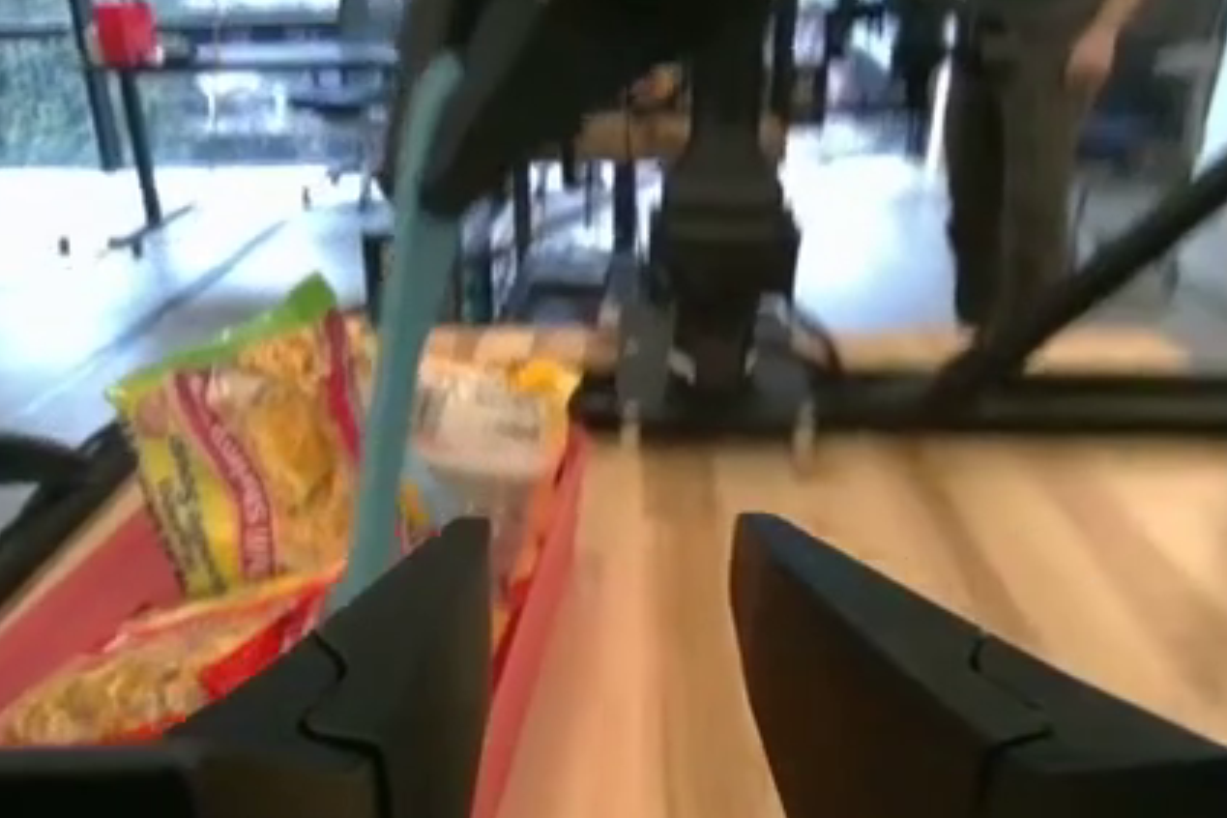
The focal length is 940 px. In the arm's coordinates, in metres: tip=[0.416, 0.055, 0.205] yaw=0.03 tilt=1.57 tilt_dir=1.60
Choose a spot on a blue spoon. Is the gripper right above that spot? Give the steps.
Blue spoon: pixel (395, 326)
Spot straight below the gripper: below the picture
Error right in the picture ≈ -0.035 m
Error up in the picture ≈ 0.062 m
Picture right, in the arm's axes = (cos(yaw), sin(yaw)) = (cos(0.03), sin(0.03)) = (1.000, 0.030)
Picture up, in the arm's axes = (-sin(yaw), cos(yaw)) = (-0.030, 1.000)
Move = error right × picture right + error up × picture up = -0.035 × (1.000, 0.030) + 0.062 × (-0.030, 1.000) = (-0.037, 0.061) m
Target = tip + move = (0.416, 0.055) + (-0.037, 0.061) = (0.379, 0.116) m
Length of the move = √((-0.037)² + 0.061²) = 0.071 m
Lined up (within 0.02 m)? 0.071 ≥ 0.02, so no
